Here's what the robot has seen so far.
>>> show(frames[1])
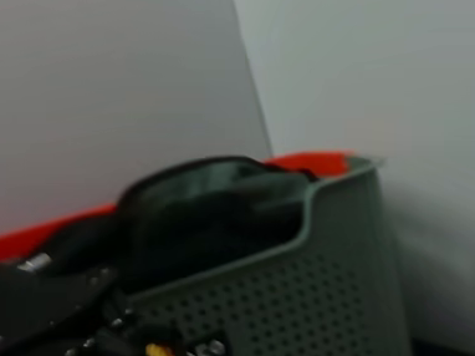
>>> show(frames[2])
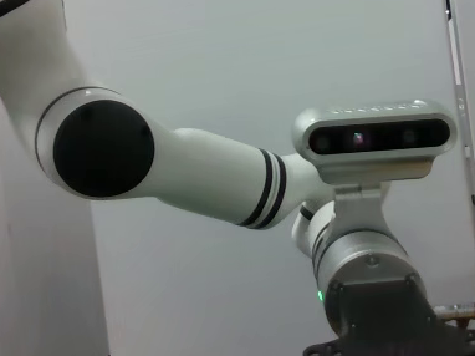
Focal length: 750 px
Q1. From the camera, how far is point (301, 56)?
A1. approximately 715 millimetres

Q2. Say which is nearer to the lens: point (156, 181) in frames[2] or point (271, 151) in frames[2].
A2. point (156, 181) in frames[2]

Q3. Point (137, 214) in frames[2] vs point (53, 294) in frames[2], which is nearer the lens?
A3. point (137, 214) in frames[2]

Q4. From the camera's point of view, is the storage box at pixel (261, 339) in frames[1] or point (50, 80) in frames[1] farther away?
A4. point (50, 80) in frames[1]

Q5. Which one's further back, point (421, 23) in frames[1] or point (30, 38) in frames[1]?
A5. point (30, 38) in frames[1]

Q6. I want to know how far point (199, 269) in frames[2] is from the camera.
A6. approximately 759 millimetres

